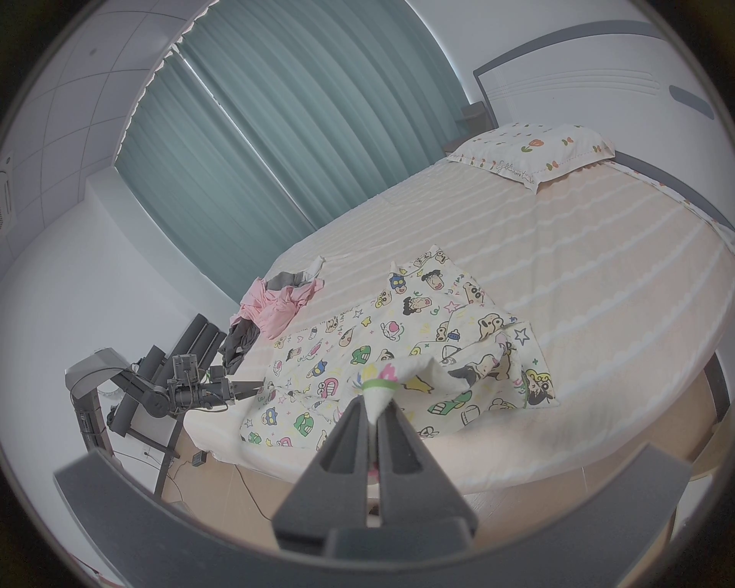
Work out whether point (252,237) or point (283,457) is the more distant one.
point (252,237)
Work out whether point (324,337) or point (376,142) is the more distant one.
point (376,142)
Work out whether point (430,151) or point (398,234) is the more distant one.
point (430,151)
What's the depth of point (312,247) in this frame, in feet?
4.0
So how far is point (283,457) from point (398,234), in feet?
2.3
